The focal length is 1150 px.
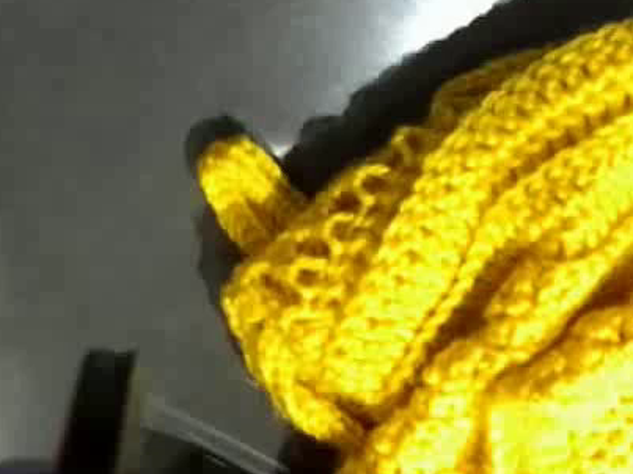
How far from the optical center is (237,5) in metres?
0.35

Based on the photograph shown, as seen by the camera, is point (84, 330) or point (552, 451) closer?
point (552, 451)

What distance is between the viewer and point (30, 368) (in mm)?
382

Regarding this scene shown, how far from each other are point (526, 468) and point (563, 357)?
3.4 centimetres

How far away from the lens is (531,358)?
334mm

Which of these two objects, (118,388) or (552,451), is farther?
(552,451)

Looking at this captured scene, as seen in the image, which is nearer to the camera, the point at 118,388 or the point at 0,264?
the point at 118,388

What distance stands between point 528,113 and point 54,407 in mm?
185

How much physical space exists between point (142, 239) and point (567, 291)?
0.13m

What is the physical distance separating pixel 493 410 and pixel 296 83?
0.380 ft

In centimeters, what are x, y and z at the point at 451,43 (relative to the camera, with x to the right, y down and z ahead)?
(4.1, -6.0, 36.1)

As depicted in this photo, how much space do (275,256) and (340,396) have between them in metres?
0.05

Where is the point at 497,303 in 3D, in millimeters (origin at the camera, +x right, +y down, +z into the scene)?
(51, 19, 334)

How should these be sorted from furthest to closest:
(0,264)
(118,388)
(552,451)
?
1. (0,264)
2. (552,451)
3. (118,388)

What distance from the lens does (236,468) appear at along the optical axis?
1.329 feet

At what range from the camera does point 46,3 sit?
1.104 feet

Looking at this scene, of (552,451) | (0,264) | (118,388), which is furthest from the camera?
(0,264)

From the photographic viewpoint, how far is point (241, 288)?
0.35 meters

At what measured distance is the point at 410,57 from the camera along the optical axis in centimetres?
36.1

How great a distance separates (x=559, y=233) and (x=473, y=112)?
4.3cm

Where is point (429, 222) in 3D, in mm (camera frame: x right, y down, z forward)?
(32, -4, 333)

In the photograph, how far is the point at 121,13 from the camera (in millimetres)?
341

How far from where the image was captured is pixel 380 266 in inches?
13.12
